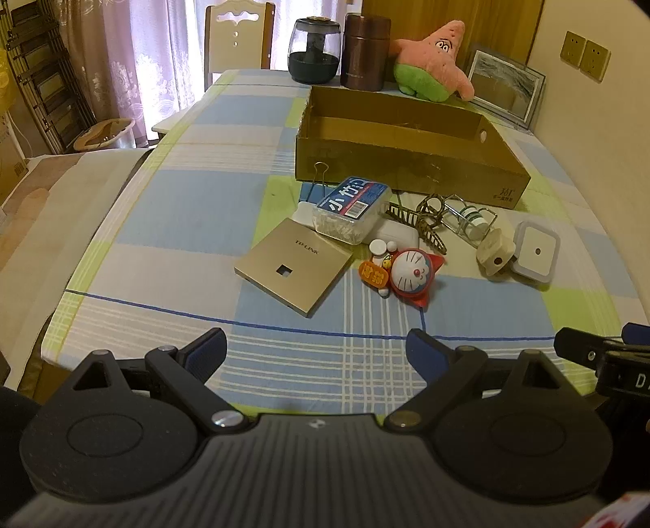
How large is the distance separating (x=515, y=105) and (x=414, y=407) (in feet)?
2.842

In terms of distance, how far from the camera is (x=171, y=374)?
0.077 m

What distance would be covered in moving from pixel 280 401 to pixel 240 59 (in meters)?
1.458

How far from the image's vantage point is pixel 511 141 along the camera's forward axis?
57.1 cm

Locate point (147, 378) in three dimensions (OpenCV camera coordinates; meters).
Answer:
(-0.056, 0.040, 0.084)

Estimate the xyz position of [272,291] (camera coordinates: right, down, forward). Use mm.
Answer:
(-41, 31, 278)

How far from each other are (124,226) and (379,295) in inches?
12.33

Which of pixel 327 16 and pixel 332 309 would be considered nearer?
pixel 332 309

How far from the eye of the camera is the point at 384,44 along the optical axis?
1.866 feet

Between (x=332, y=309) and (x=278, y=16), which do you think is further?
(x=278, y=16)

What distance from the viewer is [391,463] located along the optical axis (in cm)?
4.6

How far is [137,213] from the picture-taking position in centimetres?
33.9

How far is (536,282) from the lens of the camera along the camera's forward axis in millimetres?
311

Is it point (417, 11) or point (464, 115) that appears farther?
point (417, 11)

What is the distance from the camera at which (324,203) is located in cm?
31.2

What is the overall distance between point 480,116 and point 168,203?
56.9 cm

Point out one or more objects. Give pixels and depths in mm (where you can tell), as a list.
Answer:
- clear glossy plastic box (352, 209)
- fuzzy pink plush star (433, 61): 557 mm
- thin wire metal rack (467, 215)
- checked cloth table cover (182, 211): 347 mm

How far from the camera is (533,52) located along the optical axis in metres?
0.550
